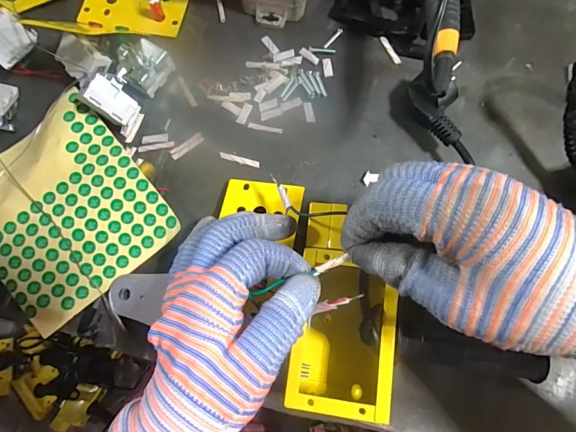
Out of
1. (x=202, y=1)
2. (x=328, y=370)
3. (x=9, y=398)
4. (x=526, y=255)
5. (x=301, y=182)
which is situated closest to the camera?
(x=526, y=255)

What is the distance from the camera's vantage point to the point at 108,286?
26.5 cm

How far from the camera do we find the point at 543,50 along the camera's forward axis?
0.322m

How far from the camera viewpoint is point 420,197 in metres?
0.155

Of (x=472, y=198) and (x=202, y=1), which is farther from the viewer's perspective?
(x=202, y=1)

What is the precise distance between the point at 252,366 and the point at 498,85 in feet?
0.997

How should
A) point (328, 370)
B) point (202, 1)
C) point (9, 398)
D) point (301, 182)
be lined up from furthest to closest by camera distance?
point (9, 398), point (202, 1), point (301, 182), point (328, 370)

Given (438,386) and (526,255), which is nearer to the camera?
(526,255)

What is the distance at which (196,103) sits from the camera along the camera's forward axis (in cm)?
30.0

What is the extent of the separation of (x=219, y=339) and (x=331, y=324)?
116mm

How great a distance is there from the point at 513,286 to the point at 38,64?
0.395m

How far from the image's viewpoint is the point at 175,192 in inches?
11.27

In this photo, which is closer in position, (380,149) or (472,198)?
(472,198)

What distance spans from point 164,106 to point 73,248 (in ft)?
0.448

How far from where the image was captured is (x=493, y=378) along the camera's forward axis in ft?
0.867

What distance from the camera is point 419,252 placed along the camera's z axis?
17.8cm

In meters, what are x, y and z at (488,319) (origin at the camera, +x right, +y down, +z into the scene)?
(0.081, 0.042, 0.152)

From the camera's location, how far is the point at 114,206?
0.878 ft

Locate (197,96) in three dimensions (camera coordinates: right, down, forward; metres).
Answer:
(-0.078, -0.102, 0.301)

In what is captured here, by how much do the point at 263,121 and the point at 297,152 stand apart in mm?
39

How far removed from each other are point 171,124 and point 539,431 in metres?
0.357

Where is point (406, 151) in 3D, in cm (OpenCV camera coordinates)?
(9.6, -5.3, 29.9)

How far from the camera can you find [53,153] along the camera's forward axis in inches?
10.71
